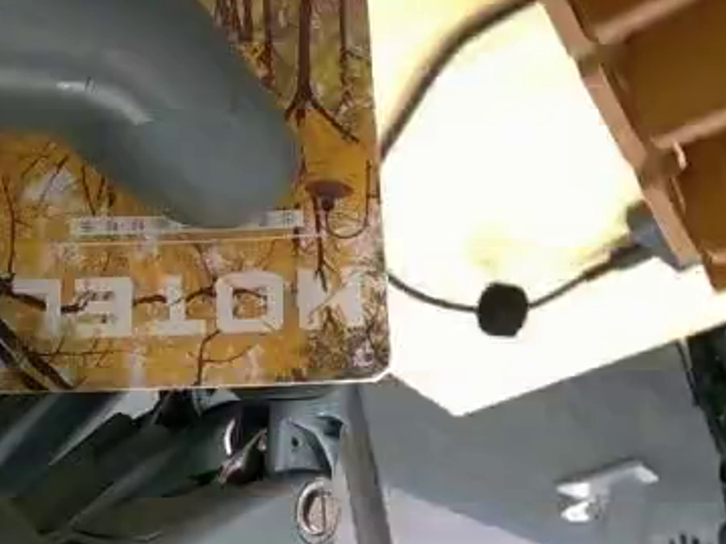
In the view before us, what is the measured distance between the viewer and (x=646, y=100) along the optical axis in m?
0.17

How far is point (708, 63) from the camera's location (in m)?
0.16

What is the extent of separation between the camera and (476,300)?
0.44 meters

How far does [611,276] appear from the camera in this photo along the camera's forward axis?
17.72 inches

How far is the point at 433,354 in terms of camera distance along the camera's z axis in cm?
49.4

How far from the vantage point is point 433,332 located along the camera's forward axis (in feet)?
1.55

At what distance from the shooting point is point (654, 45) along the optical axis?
6.69 inches
